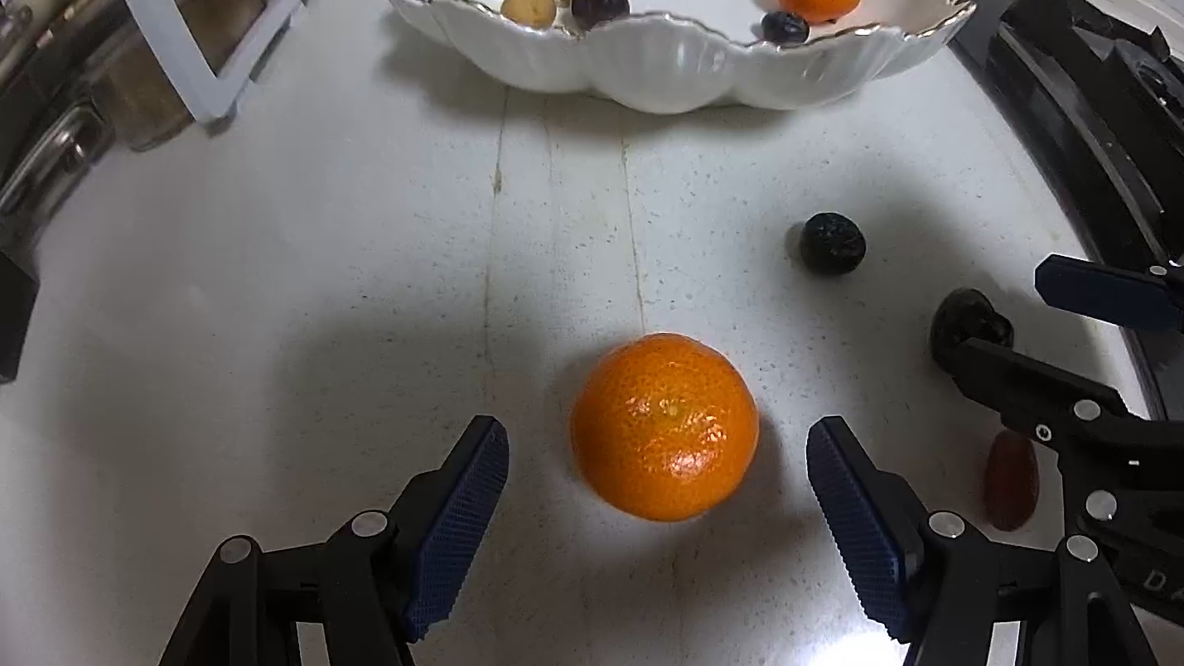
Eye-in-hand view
| the mandarin width estimate | 4.3 cm. |
| camera range to the mandarin | 10.5 cm. |
| depth reading for the scalloped bowl | 14.2 cm. |
